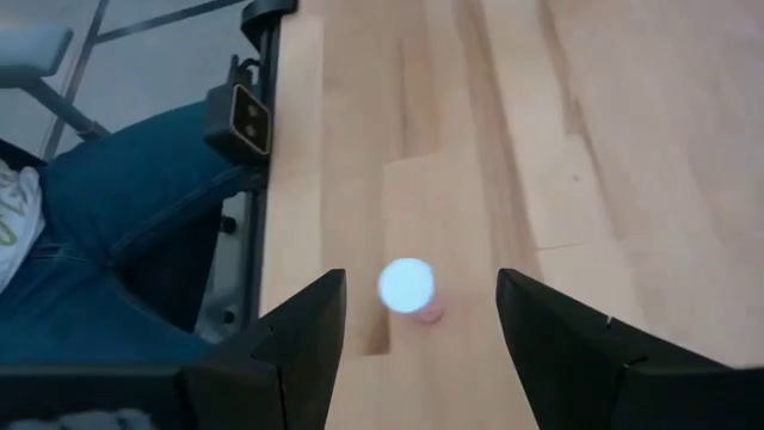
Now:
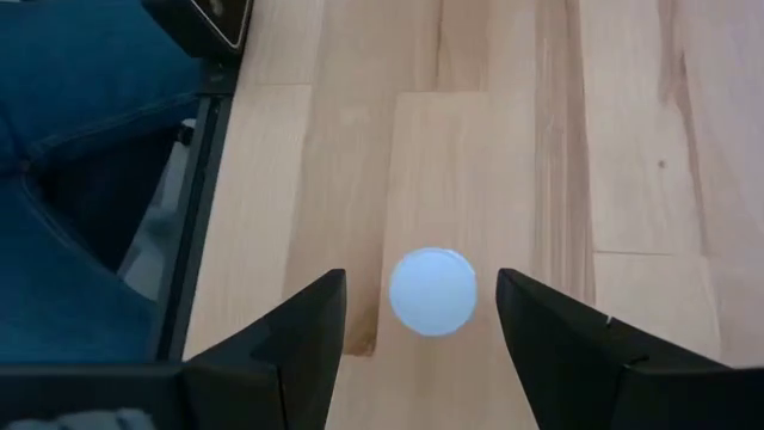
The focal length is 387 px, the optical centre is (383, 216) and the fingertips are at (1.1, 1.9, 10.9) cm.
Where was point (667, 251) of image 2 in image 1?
[590, 240]
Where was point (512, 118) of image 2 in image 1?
[463, 165]
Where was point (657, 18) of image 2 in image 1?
[555, 78]
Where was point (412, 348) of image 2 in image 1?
[418, 348]
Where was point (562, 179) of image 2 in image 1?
[506, 201]
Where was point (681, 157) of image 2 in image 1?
[588, 170]
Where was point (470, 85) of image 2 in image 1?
[432, 148]
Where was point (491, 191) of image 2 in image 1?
[455, 219]
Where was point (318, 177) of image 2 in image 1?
[333, 234]
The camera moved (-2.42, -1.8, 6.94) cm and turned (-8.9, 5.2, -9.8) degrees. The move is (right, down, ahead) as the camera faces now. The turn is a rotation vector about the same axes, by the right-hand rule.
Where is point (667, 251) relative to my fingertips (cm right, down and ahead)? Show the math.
In image 1: (590, 240)
Lens distortion: small
Corrected for the turn = (590, 240) rotated by (8.9, -5.2, 9.8) degrees = (544, 211)
Parallax in x = 544 − 667 = -123 px
Pixels from centre = 544 − 383 = 161 px
Depth = (focal length × move right − pixels from centre × move ahead) ÷ parallax = (387 × (-2.42) − 161 × 6.94) ÷ (-123) = (-936.54 − 1117.34) ÷ (-123) = -2053.88 ÷ (-123) = 16.7 cm
Right of the camera = (x − centre x) × depth ÷ focal length = (667 − 383) × 16.7 ÷ 387 = 12.3 cm
Down from the camera = (y − centre y) × depth ÷ focal length = (251 − 216) × 16.7 ÷ 387 = 1.5 cm
From the fingertips = (right, down, depth) − fingertips = (12.3, 1.5, 16.7) − (1.1, 1.9, 10.9) = (11.2, -0.4, 5.8) cm
If I closed now, would that point be between the fingertips? no
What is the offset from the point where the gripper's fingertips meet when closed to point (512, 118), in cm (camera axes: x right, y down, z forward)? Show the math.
In image 1: (463, 165)
Lens distortion: small
Corrected for the turn = (463, 165) rotated by (8.9, -5.2, 9.8) degrees = (442, 115)
Parallax in x = 442 − 512 = -70 px
Pixels from centre = 442 − 383 = 59 px
Depth = (focal length × move right − pixels from centre × move ahead) ÷ parallax = (387 × (-2.42) − 59 × 6.94) ÷ (-70) = (-936.54 − 409.46) ÷ (-70) = -1346 ÷ (-70) = 19.2 cm
Right of the camera = (x − centre x) × depth ÷ focal length = (512 − 383) × 19.2 ÷ 387 = 6.4 cm
Down from the camera = (y − centre y) × depth ÷ focal length = (118 − 216) × 19.2 ÷ 387 = -4.9 cm
From the fingertips = (right, down, depth) − fingertips = (6.4, -4.9, 19.2) − (1.1, 1.9, 10.9) = (5.3, -6.8, 8.3) cm
If I closed now, would that point be between the fingertips? no
